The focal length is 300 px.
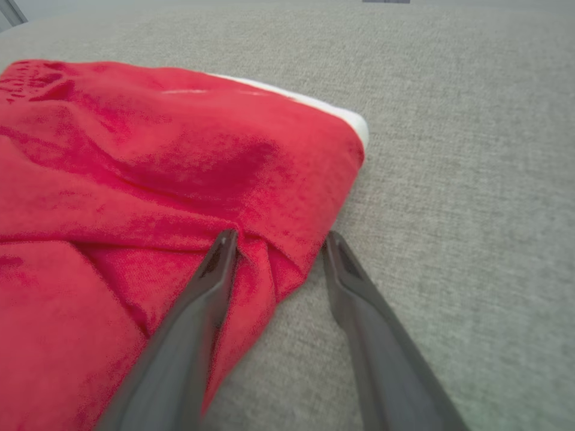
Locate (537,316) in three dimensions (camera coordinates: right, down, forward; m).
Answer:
(0.065, 0.027, 0.079)

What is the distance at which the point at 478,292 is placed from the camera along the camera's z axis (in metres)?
0.084

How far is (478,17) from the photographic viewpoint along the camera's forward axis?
0.178m

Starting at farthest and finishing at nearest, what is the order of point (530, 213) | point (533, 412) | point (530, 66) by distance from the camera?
point (530, 66)
point (530, 213)
point (533, 412)

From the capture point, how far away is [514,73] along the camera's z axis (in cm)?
13.8

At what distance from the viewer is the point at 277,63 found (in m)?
0.168

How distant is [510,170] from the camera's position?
0.106 meters

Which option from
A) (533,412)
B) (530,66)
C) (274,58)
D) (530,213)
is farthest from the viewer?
(274,58)

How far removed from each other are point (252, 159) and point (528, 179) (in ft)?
0.306

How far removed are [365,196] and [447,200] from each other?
2.6 centimetres

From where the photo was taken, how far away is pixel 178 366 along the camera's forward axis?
0.061 meters

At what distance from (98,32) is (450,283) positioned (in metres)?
0.332

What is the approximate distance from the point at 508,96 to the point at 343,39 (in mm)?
94

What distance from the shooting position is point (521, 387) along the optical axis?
0.071m

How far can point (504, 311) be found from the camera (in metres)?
0.081

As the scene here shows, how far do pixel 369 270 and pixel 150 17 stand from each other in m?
0.297

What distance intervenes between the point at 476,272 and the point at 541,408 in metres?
0.034

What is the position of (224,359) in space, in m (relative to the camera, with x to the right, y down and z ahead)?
(-0.017, 0.039, 0.079)

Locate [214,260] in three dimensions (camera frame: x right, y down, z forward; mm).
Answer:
(-22, 14, 87)

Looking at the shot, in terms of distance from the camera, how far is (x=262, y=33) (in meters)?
0.198

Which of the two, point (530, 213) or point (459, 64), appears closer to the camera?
point (530, 213)

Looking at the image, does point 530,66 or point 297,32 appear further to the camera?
point 297,32
